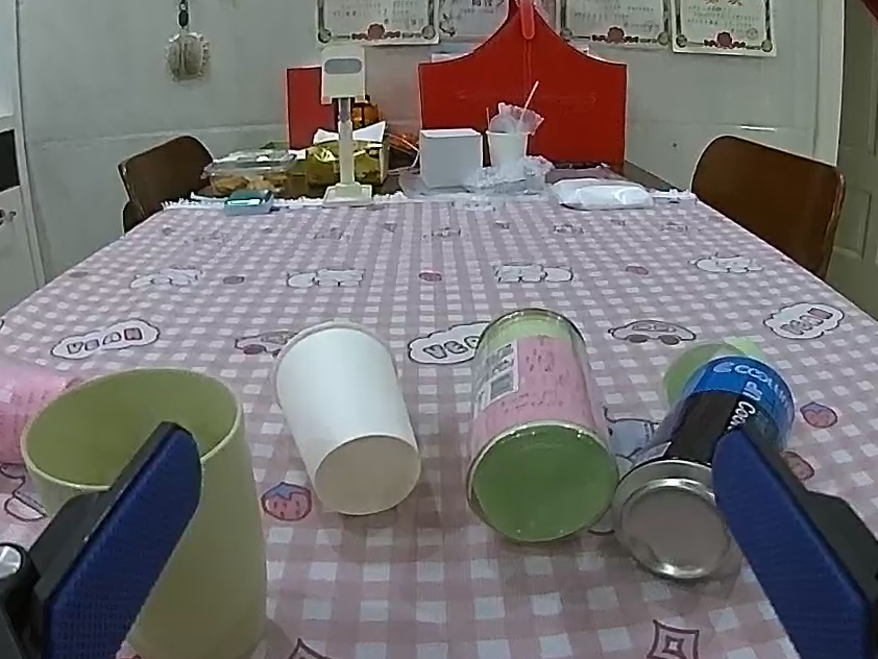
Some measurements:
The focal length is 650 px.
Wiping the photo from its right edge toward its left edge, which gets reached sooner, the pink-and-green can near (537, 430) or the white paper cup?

the pink-and-green can

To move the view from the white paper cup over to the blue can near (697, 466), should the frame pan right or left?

right

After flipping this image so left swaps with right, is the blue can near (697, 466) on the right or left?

left

